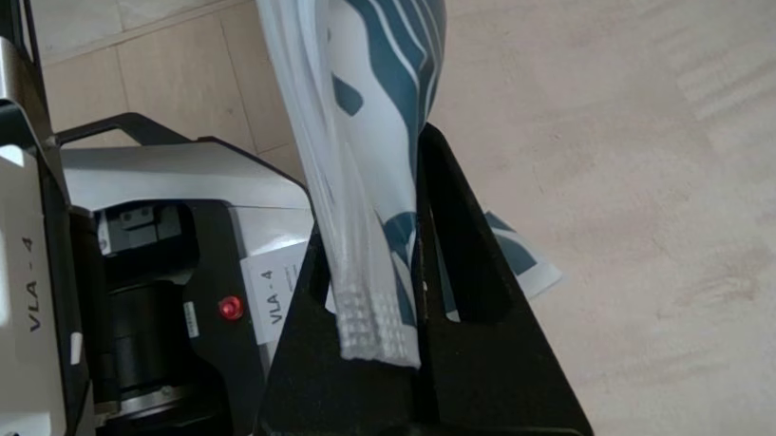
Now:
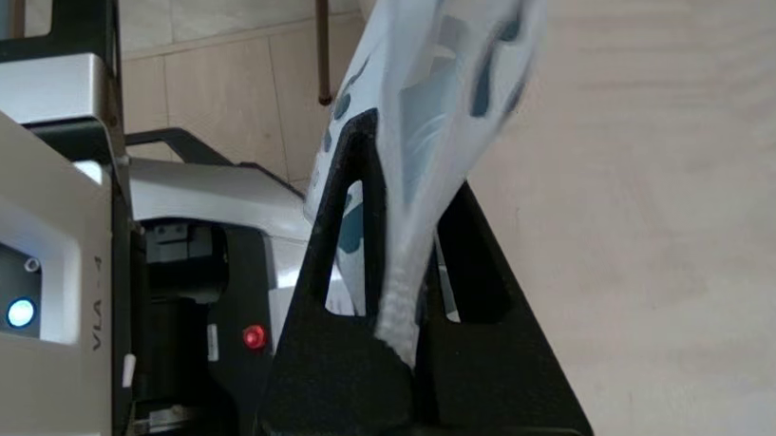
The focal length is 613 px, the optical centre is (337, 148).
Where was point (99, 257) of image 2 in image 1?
[28, 239]
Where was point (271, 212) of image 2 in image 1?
[233, 183]
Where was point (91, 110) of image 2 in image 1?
[5, 94]
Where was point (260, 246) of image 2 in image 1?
[226, 217]
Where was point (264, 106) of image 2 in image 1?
[223, 82]
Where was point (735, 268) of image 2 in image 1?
[622, 139]
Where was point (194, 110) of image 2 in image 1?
[153, 95]
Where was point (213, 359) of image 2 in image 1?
[193, 336]
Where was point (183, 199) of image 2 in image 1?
[145, 182]
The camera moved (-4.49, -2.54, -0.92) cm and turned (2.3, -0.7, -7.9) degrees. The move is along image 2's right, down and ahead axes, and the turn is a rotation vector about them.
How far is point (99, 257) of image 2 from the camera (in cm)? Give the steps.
In image 1: (28, 239)
Lens distortion: small
Without the rotation = (28, 239) rotated by (-2.3, 0.7, 7.9) degrees = (24, 221)
Shift in x = 24 - 99 = -75 px
Pixels from centre = 24 - 337 = -313 px
Depth = (focal length * move right - pixels from centre * move ahead) / shift = (613 * (-4.49) - (-313) * (-0.92)) / (-75) = (-2752.37 - 287.96) / (-75) = -3040.33 / (-75) = 40.5 cm
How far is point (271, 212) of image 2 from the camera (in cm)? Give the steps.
In image 1: (233, 183)
Lens distortion: small
Without the rotation = (233, 183) rotated by (-2.3, 0.7, 7.9) degrees = (235, 193)
Shift in x = 235 - 271 = -36 px
Pixels from centre = 235 - 337 = -102 px
Depth = (focal length * move right - pixels from centre * move ahead) / shift = (613 * (-4.49) - (-102) * (-0.92)) / (-36) = (-2752.37 - 93.84) / (-36) = -2846.21 / (-36) = 79.1 cm
